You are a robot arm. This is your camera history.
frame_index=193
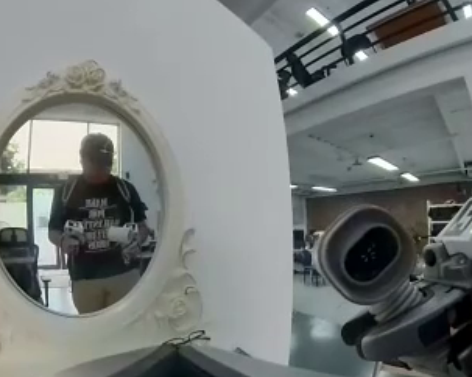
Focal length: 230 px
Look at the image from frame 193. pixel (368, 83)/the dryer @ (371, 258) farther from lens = Pixel (368, 83)
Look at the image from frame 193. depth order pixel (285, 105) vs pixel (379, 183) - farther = Pixel (379, 183)
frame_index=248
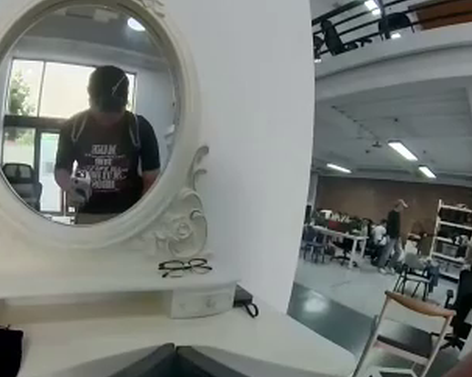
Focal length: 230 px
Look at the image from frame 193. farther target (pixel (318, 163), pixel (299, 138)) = Pixel (318, 163)
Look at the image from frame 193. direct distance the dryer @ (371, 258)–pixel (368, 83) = 2.9m
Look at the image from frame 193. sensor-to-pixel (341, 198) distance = 6.3m
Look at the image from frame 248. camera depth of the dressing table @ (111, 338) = 0.3m
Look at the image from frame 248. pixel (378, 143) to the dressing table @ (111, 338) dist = 5.4m
